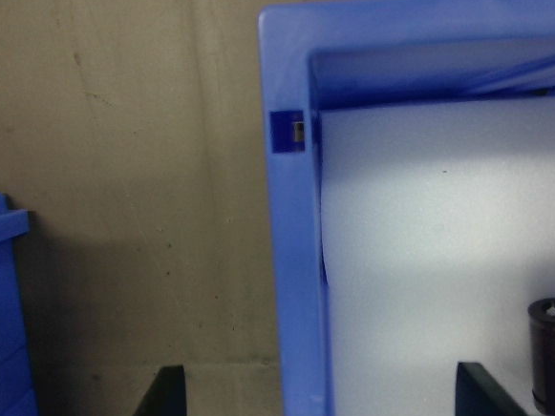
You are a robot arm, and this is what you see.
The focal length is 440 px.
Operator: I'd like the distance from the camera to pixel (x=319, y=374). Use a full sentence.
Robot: The camera sees pixel (x=319, y=374) at a depth of 131mm.
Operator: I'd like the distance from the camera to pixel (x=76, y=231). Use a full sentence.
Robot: The camera sees pixel (x=76, y=231) at a depth of 264mm.
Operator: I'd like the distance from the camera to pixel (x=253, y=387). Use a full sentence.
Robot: The camera sees pixel (x=253, y=387) at a depth of 271mm.
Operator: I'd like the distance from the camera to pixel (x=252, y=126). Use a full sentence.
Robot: The camera sees pixel (x=252, y=126) at a depth of 244mm.
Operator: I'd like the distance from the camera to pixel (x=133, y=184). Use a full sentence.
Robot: The camera sees pixel (x=133, y=184) at a depth of 256mm.
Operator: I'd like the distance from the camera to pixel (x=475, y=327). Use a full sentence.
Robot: The camera sees pixel (x=475, y=327) at a depth of 227mm.
